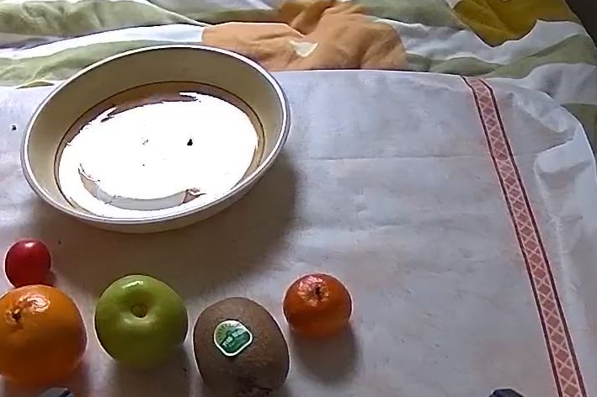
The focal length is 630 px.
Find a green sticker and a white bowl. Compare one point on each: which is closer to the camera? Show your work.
Green sticker: pixel (232, 338), depth ≈ 32.9 cm
White bowl: pixel (223, 84), depth ≈ 50.3 cm
Comparison: 32.9 < 50.3
Answer: green sticker
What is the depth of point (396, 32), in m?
0.84
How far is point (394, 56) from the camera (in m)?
0.83
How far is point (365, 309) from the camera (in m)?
0.38
